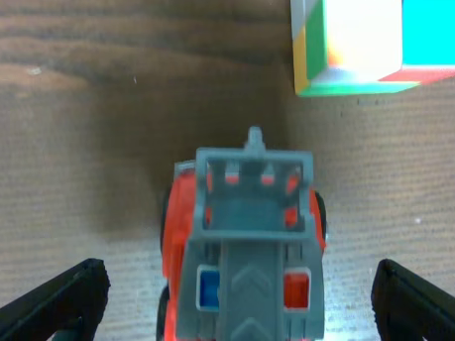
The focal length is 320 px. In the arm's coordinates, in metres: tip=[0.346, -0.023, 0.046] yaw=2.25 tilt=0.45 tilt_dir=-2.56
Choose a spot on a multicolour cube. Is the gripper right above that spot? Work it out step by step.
Multicolour cube: at (385, 35)
Where the gripper would land: (230, 277)
Error right in the image ≈ 0.049 m
Error up in the image ≈ 0.075 m
Image right, in the arm's axes = (cos(yaw), sin(yaw)) = (cos(2.25), sin(2.25)) = (-0.628, 0.778)
Image up, in the arm's axes = (-sin(yaw), cos(yaw)) = (-0.778, -0.628)
Move = error right × image right + error up × image up = 0.049 × (-0.628, 0.778) + 0.075 × (-0.778, -0.628) = (-0.089, -0.009) m
New position = tip + move = (0.346, -0.023) + (-0.089, -0.009) = (0.257, -0.032) m
Length of the move = √((-0.089)² + (-0.009)²) = 0.089 m
Lined up (within 0.02 m)? 0.089 ≥ 0.02, so no
